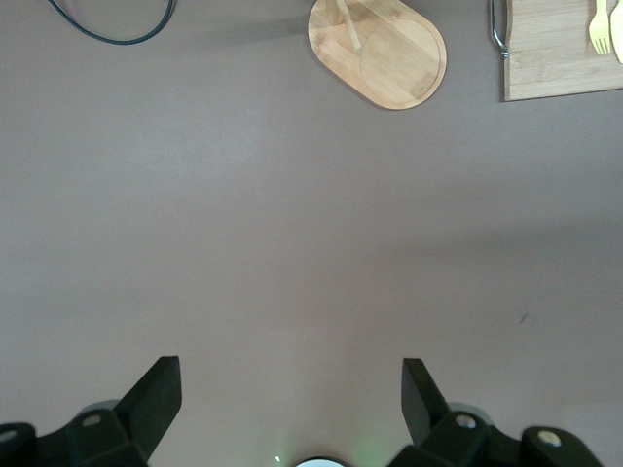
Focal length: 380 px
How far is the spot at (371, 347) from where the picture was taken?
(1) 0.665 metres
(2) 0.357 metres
1
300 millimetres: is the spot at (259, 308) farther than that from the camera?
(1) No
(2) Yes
2
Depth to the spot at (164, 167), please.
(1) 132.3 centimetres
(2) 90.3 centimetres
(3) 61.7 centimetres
3
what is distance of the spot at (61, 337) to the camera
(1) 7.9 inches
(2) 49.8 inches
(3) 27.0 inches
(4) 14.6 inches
3
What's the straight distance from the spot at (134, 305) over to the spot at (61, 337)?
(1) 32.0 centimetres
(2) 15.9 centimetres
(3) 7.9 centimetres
2
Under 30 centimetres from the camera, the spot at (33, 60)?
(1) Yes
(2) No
2
